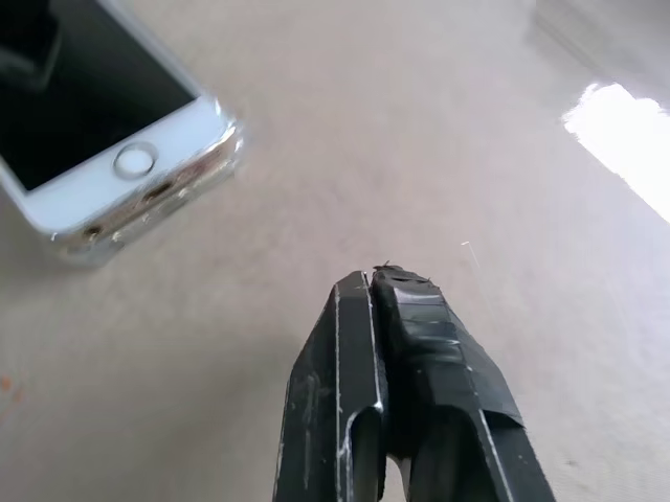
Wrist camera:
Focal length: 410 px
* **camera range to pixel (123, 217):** 11 cm
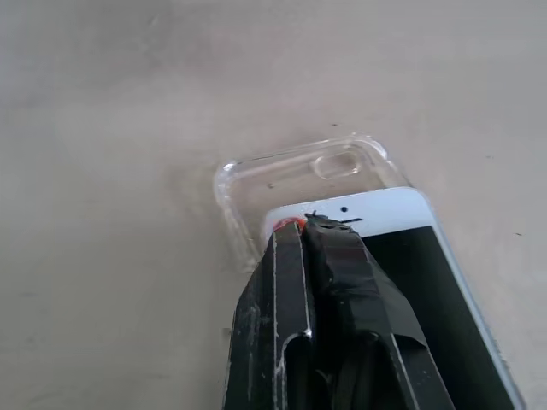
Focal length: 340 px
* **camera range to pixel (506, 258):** 12 cm
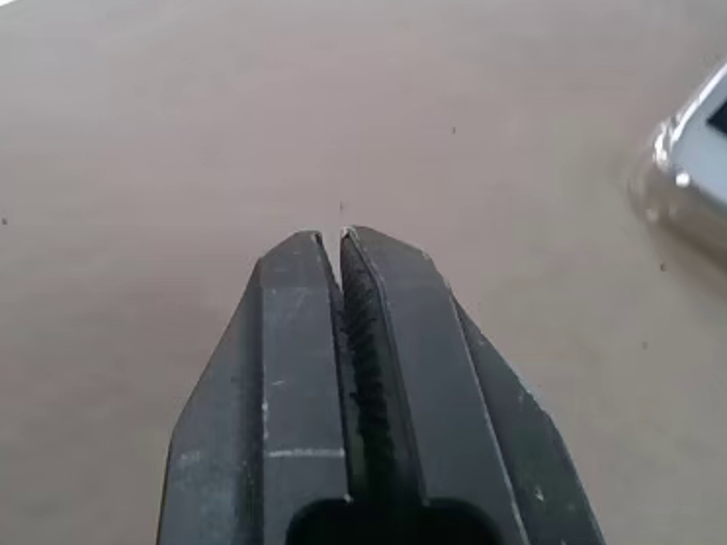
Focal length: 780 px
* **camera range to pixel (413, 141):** 14 cm
